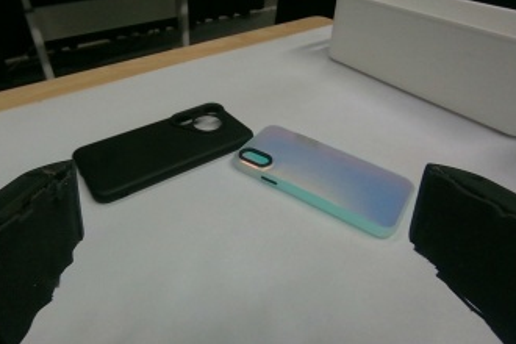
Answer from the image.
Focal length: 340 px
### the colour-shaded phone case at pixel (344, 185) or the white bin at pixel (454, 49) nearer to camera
the colour-shaded phone case

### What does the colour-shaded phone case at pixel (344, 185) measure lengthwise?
14.2 cm

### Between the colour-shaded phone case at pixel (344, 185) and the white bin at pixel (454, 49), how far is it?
21.5 cm

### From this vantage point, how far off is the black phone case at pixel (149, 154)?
31.2 cm

